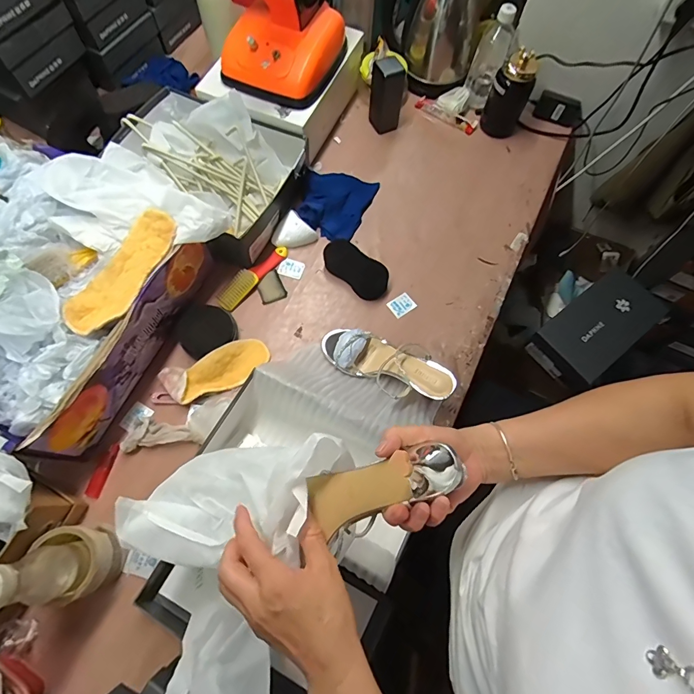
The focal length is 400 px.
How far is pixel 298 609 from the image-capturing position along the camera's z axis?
31.2 cm

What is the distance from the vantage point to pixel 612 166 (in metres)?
0.919

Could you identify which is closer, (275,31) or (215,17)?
(275,31)

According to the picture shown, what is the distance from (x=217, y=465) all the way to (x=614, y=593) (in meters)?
0.376

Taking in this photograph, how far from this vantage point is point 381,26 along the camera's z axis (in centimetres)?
83.8

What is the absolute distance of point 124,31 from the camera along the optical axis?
2.683 ft

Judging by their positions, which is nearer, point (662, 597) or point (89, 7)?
point (662, 597)

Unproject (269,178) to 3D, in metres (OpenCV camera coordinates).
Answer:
(-0.151, -0.329, 0.781)

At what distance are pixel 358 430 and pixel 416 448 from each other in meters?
0.190

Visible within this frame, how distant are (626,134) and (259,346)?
88.1 centimetres

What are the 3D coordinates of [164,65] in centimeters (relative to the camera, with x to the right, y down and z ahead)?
(-40.7, -62.9, 89.4)

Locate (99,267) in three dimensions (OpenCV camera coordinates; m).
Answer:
(-0.363, -0.117, 0.587)

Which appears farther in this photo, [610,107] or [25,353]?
[610,107]

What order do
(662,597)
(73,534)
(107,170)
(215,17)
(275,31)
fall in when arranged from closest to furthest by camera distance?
(662,597) → (73,534) → (107,170) → (275,31) → (215,17)

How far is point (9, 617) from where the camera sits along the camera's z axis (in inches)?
20.67

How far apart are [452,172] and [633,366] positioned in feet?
3.514

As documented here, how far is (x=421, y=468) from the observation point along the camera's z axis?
35.9 cm

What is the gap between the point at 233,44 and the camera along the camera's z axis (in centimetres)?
69.8

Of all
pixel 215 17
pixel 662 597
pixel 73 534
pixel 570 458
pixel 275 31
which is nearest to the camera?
pixel 662 597

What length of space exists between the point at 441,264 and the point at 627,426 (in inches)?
18.35

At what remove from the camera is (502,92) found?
2.592 feet

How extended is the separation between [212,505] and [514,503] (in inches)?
12.50

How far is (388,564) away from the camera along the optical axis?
49.1 centimetres
